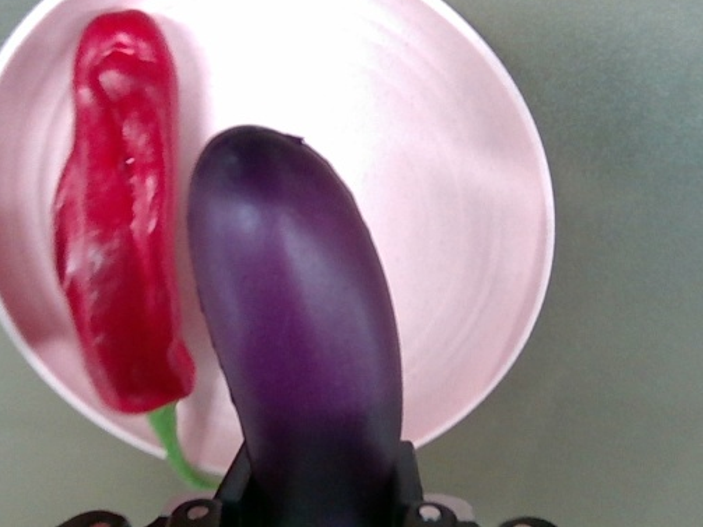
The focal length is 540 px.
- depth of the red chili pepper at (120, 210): 170 millimetres
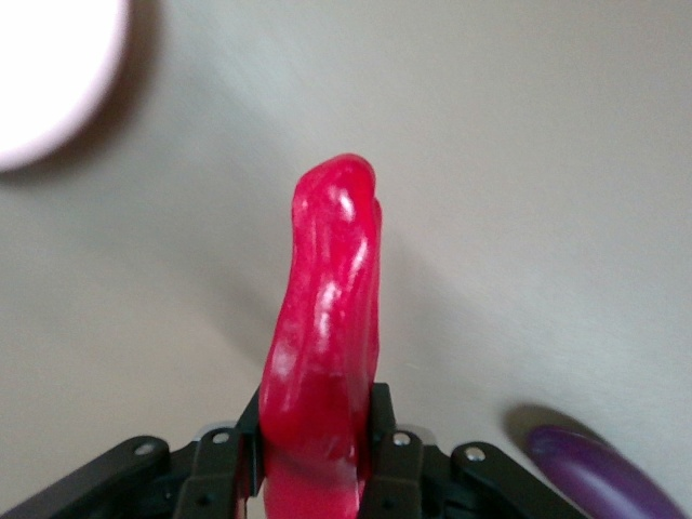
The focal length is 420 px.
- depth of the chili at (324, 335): 113 millimetres
